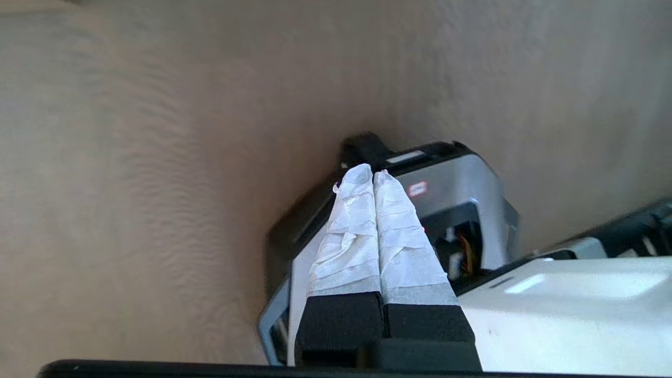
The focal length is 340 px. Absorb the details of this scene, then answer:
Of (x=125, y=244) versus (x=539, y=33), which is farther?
(x=539, y=33)

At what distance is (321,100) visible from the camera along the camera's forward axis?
0.704 meters

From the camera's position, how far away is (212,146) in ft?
2.089

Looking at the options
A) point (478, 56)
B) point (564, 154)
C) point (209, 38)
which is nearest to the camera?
point (209, 38)

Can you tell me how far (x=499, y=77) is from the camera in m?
0.912

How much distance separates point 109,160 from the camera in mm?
569

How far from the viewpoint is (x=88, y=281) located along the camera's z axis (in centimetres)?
61.3

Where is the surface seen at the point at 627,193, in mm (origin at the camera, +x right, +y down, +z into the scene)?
(1196, -4, 1384)

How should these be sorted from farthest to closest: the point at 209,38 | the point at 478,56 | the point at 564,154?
the point at 564,154 > the point at 478,56 > the point at 209,38

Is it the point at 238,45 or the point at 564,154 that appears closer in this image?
the point at 238,45

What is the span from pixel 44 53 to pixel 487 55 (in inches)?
35.69

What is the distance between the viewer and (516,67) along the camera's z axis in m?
0.932

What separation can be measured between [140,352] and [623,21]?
160.6cm

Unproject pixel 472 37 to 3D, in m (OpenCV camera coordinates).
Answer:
(0.333, -0.383, 0.823)

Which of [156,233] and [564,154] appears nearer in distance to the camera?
[156,233]

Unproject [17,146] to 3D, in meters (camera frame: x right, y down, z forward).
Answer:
(-0.478, -0.073, 0.510)

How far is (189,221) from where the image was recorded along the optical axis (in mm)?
660

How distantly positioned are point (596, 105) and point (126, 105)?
4.482ft

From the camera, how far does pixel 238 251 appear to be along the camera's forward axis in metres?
0.730

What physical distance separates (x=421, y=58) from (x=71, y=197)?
2.423ft

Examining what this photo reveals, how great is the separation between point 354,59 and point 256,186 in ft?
1.088

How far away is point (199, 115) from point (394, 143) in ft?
1.440

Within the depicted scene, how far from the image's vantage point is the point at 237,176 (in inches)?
26.64
